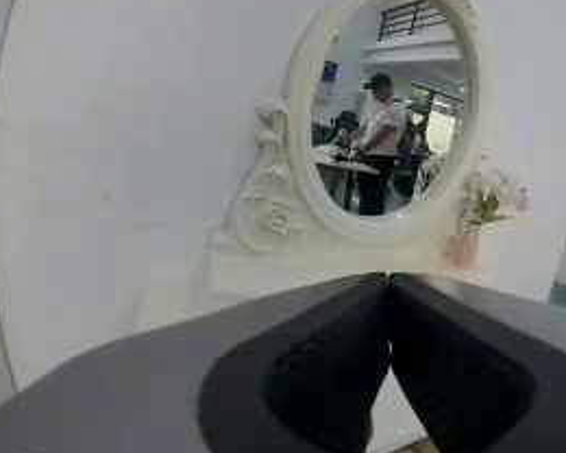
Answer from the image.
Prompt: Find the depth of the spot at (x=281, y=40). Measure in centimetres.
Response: 58.9 cm

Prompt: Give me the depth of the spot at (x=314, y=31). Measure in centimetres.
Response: 57.3 cm

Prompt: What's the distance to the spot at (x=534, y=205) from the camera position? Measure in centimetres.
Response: 94.3 cm

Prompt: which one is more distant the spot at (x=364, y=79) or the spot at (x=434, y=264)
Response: The spot at (x=434, y=264)

